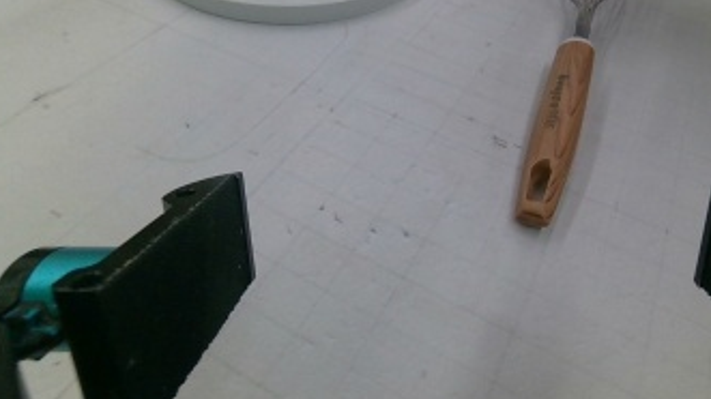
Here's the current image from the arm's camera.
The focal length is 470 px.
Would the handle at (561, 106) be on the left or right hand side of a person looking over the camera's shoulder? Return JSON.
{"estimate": "right"}
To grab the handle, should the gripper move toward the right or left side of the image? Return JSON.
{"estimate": "right"}
